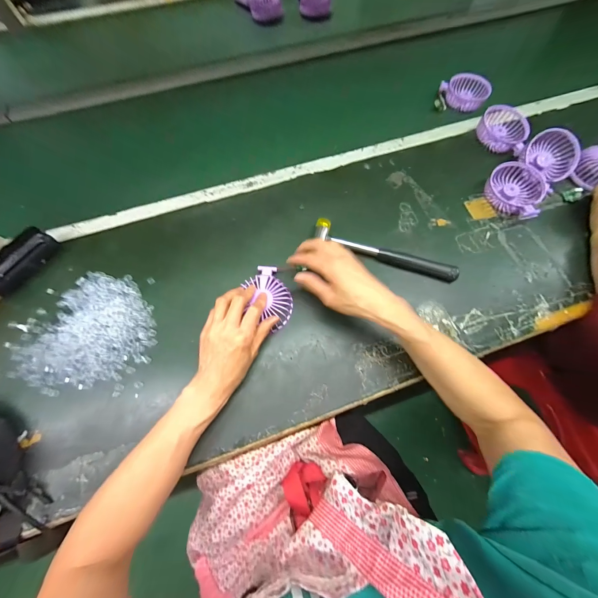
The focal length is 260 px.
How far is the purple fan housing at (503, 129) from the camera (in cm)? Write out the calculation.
Edges: (475, 129), (530, 129)
Physical span: about 11.0 cm
Apparent span = 530 - 475 = 55 px
Distance = focal length * physical span / apparent span = 260 * 11.0 / 55 = 52.0 cm
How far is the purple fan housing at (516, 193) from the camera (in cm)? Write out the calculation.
Edges: (484, 189), (549, 189)
Physical span: about 11.8 cm
Apparent span = 549 - 484 = 65 px
Distance = focal length * physical span / apparent span = 260 * 11.8 / 65 = 47.2 cm
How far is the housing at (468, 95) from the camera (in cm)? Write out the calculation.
Edges: (437, 91), (492, 91)
Physical span: about 12.4 cm
Apparent span = 492 - 437 = 55 px
Distance = focal length * physical span / apparent span = 260 * 12.4 / 55 = 58.6 cm
